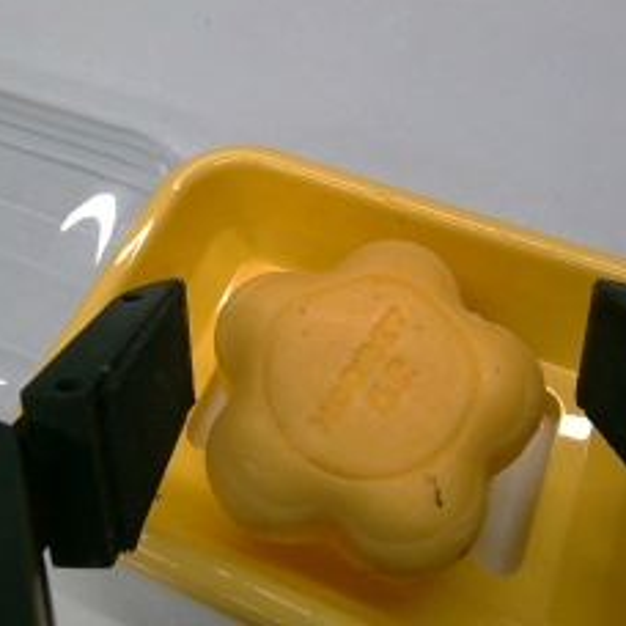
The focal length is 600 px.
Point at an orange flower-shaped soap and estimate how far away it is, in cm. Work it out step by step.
Location: (377, 402)
Edges: (217, 347), (525, 448)
Size in the image = √((525 − 217)² + (448 − 347)²) = 324 px
Actual size ≈ 6.0 cm
Distance from the camera = focal length × actual size / size in the image = 600 × 6.0 / 324 = 11.1 cm
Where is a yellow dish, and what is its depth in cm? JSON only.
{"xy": [468, 242], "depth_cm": 13.3}
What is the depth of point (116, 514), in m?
0.069
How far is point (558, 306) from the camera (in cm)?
13.5
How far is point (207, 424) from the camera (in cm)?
13.2
